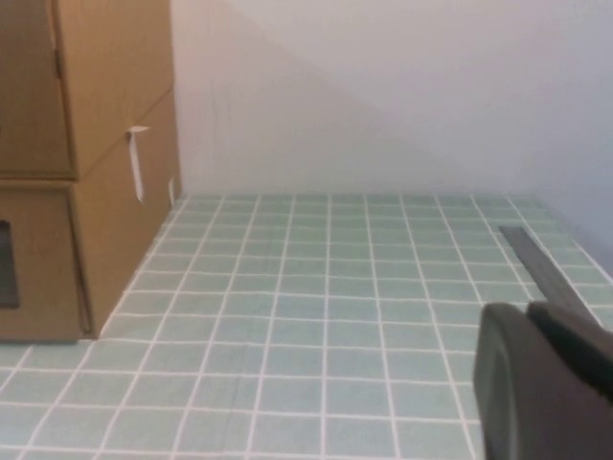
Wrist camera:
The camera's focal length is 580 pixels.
[INFO] camera-to-point at 255,393 distance: 43.6 centimetres.
[INFO] real distance the point at 556,79 to the point at 58,91: 60.5 centimetres.
[INFO] the point at 63,350 z distance from camera: 49.0 centimetres.
[INFO] the point at 556,79 distance to camera: 74.0 centimetres.
[INFO] measured distance the point at 255,393 to the point at 63,350: 17.5 centimetres.
[INFO] the point at 51,317 z-depth: 48.2 centimetres.
